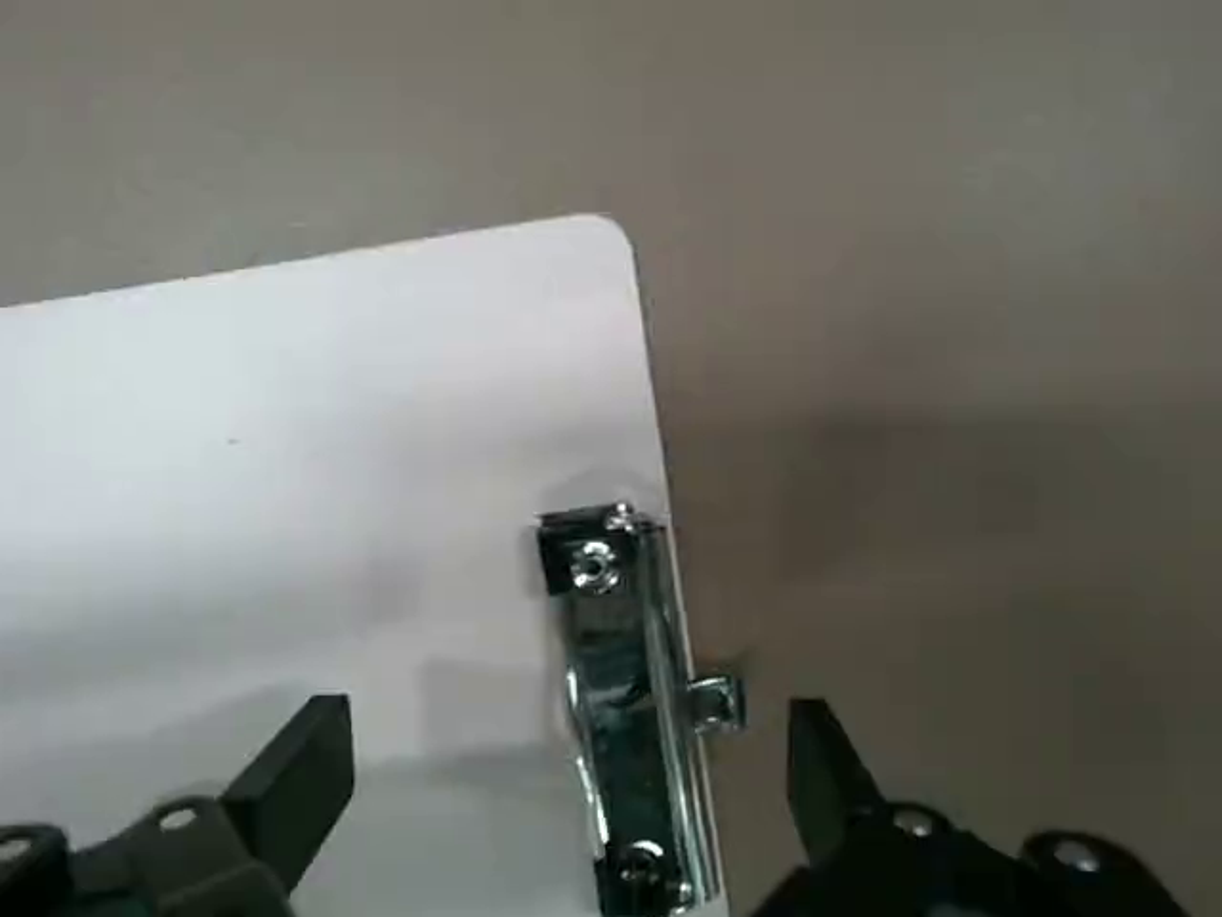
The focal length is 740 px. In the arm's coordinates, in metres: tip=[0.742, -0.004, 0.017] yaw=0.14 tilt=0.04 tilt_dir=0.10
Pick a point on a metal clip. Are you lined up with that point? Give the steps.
Metal clip: pixel (638, 705)
Spot straight below the gripper: (576, 691)
Error right in the picture ≈ 0.015 m
Error up in the picture ≈ -0.003 m
Picture right, in the arm's axes = (cos(yaw), sin(yaw)) = (cos(0.14), sin(0.14)) = (0.990, 0.140)
Picture up, in the arm's axes = (-sin(yaw), cos(yaw)) = (-0.140, 0.990)
Move = error right * picture right + error up * picture up = 0.015 * (0.990, 0.140) + (-0.003) * (-0.140, 0.990) = (0.015, -0.001) m
New position = tip + move = (0.742, -0.004) + (0.015, -0.001) = (0.757, -0.005) m
Length of the move = sqrt(0.015^2 + (-0.001)^2) = 0.015 m
Lined up (within 0.02 m)? 0.015 < 0.02, so yes
